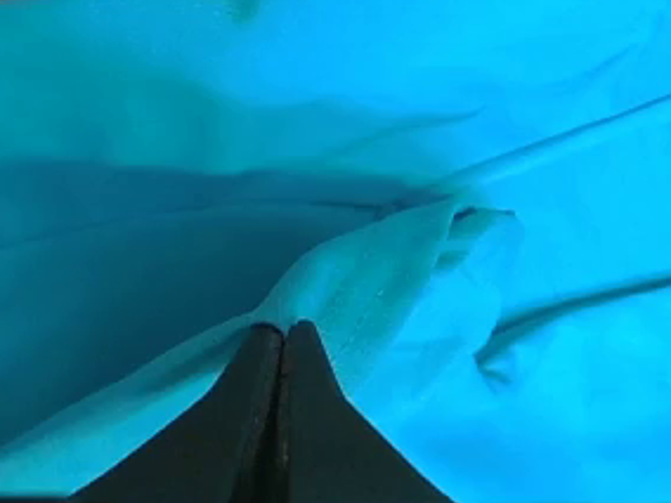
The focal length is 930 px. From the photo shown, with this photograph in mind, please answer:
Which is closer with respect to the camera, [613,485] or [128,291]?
[128,291]

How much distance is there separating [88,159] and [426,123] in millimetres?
96

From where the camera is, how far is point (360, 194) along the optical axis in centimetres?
25.6

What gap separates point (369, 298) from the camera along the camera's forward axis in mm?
228

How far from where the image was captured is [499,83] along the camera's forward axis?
26.6 centimetres

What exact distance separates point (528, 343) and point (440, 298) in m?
0.055

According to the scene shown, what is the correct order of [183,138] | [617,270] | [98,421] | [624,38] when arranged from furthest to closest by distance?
[617,270]
[624,38]
[183,138]
[98,421]

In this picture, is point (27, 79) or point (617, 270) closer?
point (27, 79)

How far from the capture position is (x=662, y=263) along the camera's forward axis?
0.331m

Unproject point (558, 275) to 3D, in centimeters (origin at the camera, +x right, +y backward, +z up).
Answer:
(7.4, -30.9, -0.8)

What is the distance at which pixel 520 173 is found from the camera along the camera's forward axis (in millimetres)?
283

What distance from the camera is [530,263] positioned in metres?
0.300

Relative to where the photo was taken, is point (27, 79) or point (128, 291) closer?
point (27, 79)

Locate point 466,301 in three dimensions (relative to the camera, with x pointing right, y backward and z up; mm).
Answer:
(37, -264, -14)

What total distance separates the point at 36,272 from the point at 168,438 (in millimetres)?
133

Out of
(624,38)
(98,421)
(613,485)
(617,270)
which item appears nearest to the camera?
(98,421)

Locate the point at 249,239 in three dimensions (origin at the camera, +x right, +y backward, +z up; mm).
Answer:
(-23, -241, 3)

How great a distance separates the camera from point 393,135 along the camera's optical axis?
0.256 m

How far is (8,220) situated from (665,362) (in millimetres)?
244

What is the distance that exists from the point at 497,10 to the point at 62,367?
14.8cm

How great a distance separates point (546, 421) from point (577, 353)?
26mm

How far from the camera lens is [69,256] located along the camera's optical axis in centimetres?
21.9

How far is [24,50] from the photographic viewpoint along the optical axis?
0.198 m
